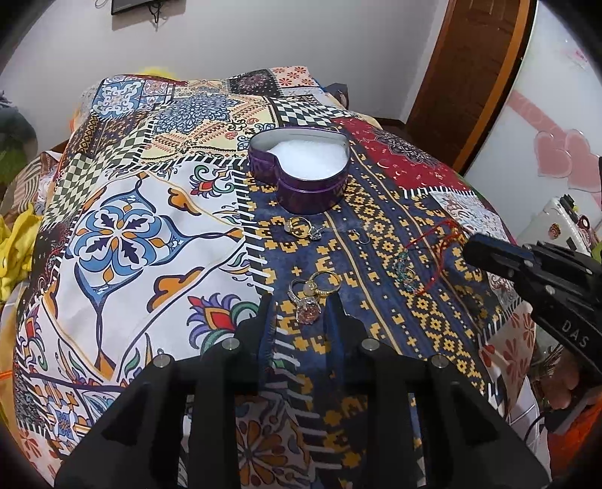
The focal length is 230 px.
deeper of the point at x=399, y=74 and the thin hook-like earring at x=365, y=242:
the point at x=399, y=74
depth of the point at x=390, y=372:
6.3 cm
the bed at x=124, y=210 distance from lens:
13.7 cm
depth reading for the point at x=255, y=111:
27.6 cm
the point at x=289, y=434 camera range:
7.6 cm
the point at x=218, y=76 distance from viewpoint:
103.1 cm
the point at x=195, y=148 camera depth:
21.4 cm
